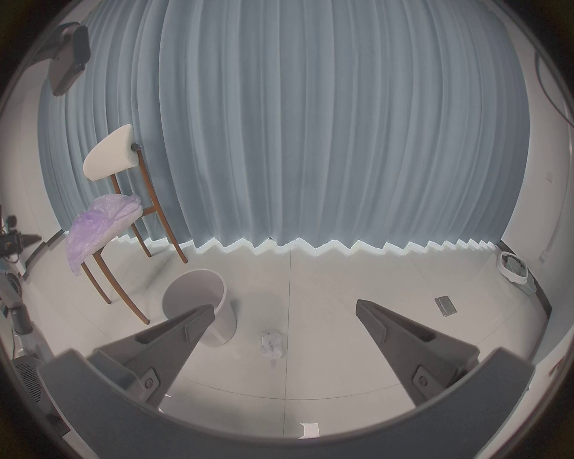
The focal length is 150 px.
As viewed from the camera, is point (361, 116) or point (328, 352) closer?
point (328, 352)

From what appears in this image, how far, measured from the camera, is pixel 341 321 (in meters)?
0.53

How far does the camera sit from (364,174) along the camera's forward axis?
65.8cm

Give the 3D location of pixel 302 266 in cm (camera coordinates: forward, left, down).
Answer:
(78.4, -8.5, 18.3)

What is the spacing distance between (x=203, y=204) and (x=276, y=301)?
668 mm

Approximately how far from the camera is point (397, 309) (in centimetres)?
53.6

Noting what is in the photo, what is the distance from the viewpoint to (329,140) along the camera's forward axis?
1.889ft

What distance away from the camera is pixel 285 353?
0.45 metres

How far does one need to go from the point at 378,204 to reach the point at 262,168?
0.62 metres

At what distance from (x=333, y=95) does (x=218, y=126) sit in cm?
52.1

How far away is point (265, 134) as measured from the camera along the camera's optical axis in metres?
0.63

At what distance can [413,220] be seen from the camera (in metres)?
0.75

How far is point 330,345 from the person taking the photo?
461mm

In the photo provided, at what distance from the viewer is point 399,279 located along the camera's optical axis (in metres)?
0.65

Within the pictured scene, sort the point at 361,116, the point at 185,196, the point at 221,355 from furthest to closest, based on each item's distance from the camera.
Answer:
the point at 185,196, the point at 361,116, the point at 221,355

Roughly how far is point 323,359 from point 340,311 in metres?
0.20

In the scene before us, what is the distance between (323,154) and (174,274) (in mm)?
987

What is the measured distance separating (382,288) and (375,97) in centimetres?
84.1

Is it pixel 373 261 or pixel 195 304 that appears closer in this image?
pixel 195 304

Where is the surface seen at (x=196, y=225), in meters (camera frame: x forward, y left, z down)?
(0.860, 0.539, -0.032)

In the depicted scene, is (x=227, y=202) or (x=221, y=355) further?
(x=227, y=202)

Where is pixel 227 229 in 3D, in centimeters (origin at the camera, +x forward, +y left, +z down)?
(88.8, 35.1, -0.8)

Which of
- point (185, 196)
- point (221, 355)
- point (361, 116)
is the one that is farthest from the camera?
point (185, 196)
